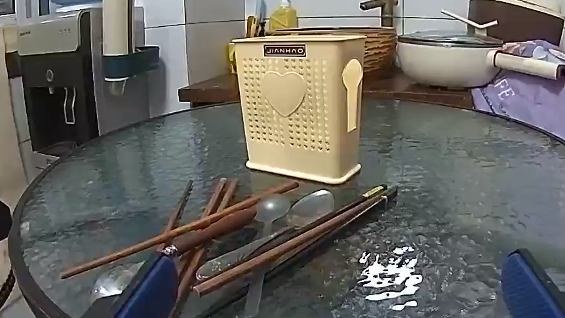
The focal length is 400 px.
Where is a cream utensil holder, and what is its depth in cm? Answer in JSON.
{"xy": [299, 84], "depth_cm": 41.9}
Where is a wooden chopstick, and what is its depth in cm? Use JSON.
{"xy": [165, 238], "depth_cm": 30.4}
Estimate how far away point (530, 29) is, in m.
1.03
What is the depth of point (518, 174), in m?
0.45
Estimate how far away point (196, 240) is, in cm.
29.6
